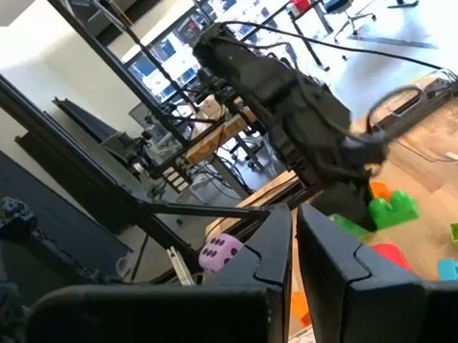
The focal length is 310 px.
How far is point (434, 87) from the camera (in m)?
0.711
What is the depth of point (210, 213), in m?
0.710
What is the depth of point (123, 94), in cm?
376.5
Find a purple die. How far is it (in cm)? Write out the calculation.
Position in the image: (220, 252)
Endpoints: (202, 267), (233, 236)
Size in the image = √((233 - 202)² + (267 - 236)²) = 44 px
Real size ≈ 8.9 cm
Depth = focal length × real size / size in the image = 310 × 8.9 / 44 = 62.7 cm
